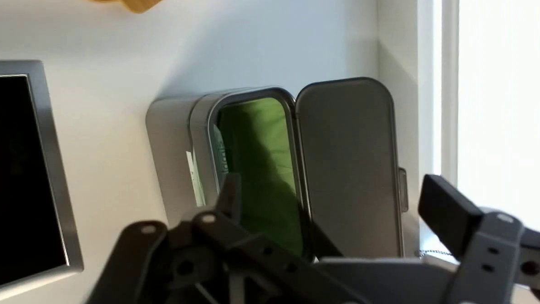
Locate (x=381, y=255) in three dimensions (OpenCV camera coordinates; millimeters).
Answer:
(124, 115, 373)

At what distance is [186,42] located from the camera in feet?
1.747

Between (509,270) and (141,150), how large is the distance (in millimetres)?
492

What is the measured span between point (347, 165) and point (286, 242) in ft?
0.508

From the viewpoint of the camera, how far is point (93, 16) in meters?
0.449

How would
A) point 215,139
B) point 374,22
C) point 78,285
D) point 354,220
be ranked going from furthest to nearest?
point 374,22, point 78,285, point 354,220, point 215,139

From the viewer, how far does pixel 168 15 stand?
511mm

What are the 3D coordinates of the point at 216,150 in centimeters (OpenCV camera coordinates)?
(-5.6, -0.1, 34.5)

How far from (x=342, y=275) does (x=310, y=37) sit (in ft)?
2.187

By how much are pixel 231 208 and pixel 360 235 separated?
289 millimetres

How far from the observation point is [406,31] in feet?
2.578

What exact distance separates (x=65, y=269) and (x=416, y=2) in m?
0.842

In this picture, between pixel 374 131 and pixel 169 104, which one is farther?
pixel 169 104

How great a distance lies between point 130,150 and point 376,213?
35.6 centimetres

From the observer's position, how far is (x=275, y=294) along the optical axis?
0.080 m

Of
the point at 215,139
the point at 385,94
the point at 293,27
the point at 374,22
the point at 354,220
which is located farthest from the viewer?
the point at 374,22

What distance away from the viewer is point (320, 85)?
362mm

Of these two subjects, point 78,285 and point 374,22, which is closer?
point 78,285

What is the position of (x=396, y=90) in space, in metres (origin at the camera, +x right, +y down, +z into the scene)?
(0.315, -0.154, 0.838)

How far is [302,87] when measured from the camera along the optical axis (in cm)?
69.2

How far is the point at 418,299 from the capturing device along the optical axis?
83 mm

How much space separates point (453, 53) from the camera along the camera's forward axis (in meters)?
0.753

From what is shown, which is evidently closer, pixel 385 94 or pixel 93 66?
pixel 385 94
